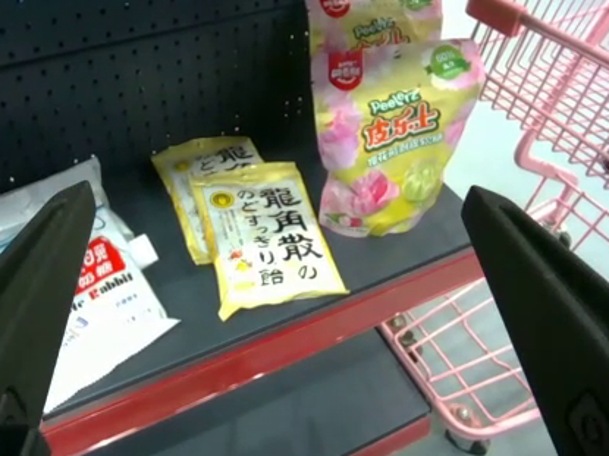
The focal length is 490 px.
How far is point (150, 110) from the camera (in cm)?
58.4
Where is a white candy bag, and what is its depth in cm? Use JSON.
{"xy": [107, 280], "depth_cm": 45.5}
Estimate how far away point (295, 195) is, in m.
0.556
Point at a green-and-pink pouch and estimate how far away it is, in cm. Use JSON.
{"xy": [386, 112], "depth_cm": 46.1}
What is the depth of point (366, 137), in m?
0.470
